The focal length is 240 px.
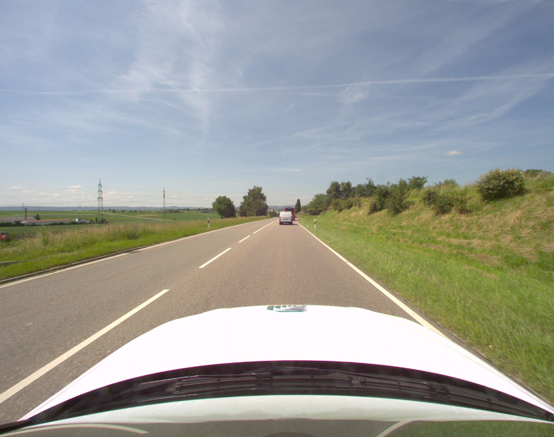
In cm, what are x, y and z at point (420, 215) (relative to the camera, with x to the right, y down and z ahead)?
(909, -20, 1513)

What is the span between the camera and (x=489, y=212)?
10044mm

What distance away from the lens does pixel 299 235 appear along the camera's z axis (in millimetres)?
16823

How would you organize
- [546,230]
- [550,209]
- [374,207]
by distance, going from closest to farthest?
[546,230], [550,209], [374,207]

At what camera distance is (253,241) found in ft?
44.2

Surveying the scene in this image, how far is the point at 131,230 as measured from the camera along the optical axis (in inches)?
568

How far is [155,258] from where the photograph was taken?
28.0 feet

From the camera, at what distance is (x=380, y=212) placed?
2234 centimetres

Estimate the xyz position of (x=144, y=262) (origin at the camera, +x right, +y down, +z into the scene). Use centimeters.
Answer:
(-422, 139, 798)

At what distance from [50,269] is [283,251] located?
705 cm

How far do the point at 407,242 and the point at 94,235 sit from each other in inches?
613

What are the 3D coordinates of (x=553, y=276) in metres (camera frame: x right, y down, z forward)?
(6.03, 1.23, 5.17)

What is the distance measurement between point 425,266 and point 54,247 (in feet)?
42.3

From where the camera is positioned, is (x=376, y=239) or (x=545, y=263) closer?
(x=545, y=263)

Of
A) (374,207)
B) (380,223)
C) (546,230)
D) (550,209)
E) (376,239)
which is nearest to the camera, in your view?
(546,230)

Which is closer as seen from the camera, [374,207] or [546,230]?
[546,230]

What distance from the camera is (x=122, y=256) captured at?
901 centimetres

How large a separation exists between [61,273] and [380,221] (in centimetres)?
1925

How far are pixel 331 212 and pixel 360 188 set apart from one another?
32.9 metres

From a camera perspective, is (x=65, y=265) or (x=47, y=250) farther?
(x=47, y=250)

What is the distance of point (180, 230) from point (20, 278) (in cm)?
1416

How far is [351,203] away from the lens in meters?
35.9

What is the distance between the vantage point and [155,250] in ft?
34.0
